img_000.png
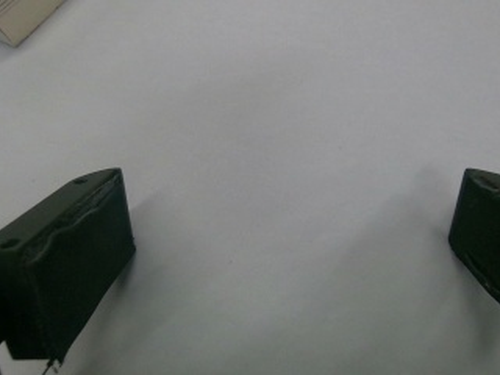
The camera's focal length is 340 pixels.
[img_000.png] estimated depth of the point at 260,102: 11 cm
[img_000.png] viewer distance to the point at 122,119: 11 cm
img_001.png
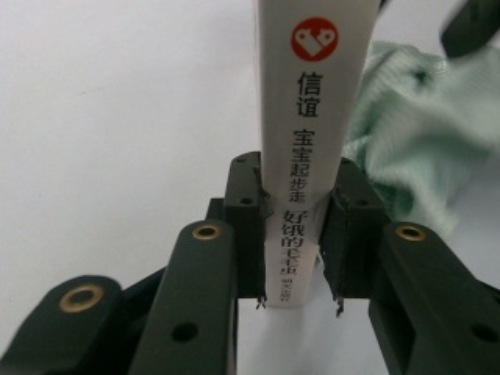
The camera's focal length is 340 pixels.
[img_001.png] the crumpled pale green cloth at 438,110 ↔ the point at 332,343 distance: 10 cm
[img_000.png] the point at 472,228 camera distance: 8 cm
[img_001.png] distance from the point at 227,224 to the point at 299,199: 2 cm
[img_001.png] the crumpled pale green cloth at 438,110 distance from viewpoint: 14 cm
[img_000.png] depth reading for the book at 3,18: 12 cm
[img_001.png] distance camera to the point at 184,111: 22 cm
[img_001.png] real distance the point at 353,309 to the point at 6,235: 17 cm
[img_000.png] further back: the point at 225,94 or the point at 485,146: the point at 225,94
